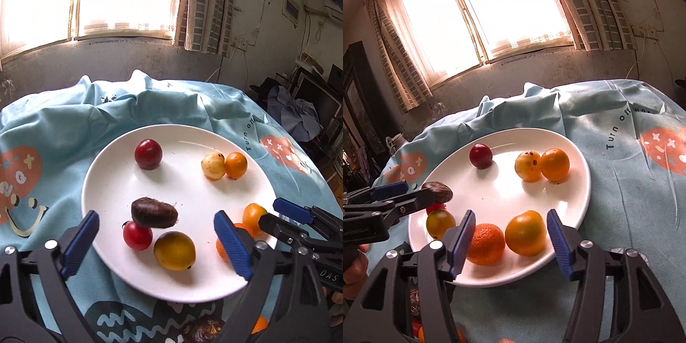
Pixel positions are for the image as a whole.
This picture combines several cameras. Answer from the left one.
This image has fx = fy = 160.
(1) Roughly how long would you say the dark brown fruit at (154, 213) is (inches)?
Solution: 1.6
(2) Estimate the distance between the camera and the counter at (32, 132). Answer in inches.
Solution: 7.4
